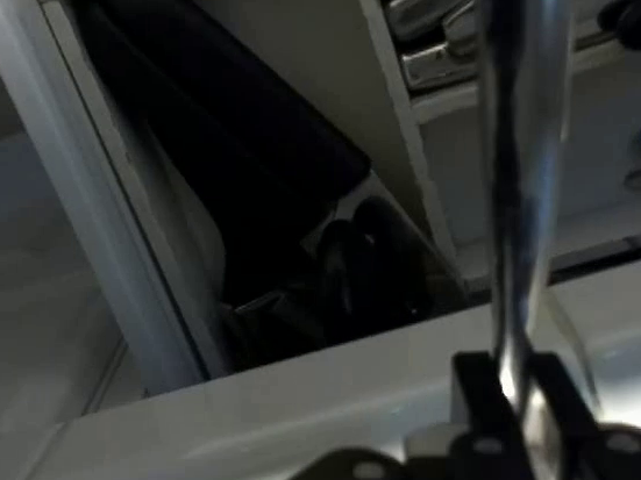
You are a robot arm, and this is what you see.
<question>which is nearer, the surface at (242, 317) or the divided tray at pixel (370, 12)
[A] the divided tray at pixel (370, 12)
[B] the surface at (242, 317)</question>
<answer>[A]</answer>
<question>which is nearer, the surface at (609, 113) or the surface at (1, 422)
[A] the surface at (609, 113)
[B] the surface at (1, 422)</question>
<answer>[B]</answer>
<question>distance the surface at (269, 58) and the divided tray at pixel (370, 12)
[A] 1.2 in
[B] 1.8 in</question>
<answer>[B]</answer>
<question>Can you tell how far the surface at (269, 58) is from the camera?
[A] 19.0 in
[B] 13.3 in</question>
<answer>[B]</answer>
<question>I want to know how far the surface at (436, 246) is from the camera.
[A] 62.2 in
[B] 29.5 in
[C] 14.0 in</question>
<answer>[C]</answer>
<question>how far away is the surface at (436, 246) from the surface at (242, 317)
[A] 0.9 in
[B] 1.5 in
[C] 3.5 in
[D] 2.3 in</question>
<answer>[C]</answer>
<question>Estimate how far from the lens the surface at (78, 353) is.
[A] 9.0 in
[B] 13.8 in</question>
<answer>[B]</answer>
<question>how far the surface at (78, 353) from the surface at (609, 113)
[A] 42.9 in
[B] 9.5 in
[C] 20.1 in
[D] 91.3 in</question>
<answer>[B]</answer>
